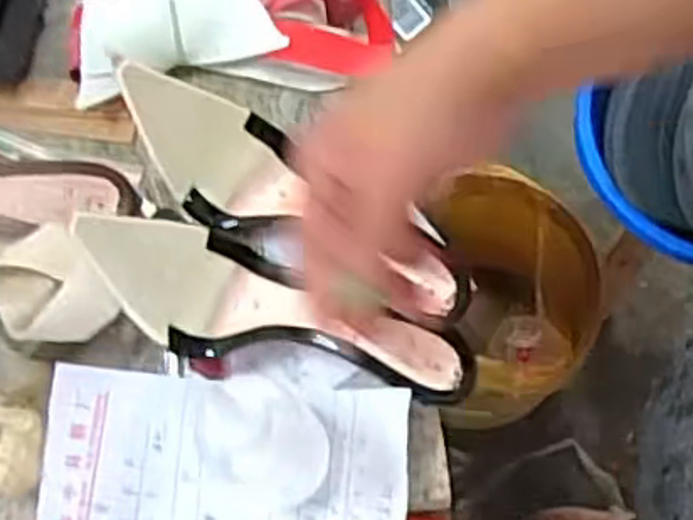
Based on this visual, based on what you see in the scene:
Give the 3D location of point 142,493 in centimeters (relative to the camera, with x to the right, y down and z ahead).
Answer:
(-11.7, 13.4, 55.3)

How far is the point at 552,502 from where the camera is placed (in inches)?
49.47

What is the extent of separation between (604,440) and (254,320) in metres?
0.85

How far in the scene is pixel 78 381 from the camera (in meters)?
0.56

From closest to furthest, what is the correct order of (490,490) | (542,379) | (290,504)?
(290,504), (542,379), (490,490)

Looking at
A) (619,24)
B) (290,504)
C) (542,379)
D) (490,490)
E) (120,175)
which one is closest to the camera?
(619,24)

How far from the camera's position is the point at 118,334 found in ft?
1.92

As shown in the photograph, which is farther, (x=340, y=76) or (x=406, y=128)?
(x=340, y=76)

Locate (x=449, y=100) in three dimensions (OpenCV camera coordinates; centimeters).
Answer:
(4.2, -6.5, 38.6)

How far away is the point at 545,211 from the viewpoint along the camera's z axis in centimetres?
111.9

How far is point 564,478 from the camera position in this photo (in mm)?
1269

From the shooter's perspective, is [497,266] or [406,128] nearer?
[406,128]

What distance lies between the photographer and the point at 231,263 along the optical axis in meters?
0.57

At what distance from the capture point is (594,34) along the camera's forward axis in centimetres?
37.4

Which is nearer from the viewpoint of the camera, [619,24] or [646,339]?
[619,24]

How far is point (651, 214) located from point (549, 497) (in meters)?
0.64

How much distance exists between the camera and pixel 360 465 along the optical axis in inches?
21.51

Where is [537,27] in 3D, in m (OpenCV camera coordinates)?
(0.075, -0.092, 0.374)

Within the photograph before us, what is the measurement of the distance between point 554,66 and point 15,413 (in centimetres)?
35.6

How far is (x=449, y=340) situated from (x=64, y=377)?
22.7 cm

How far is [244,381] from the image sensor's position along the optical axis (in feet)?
1.87

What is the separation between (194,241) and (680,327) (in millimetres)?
953

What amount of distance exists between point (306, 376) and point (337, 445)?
4.5 cm
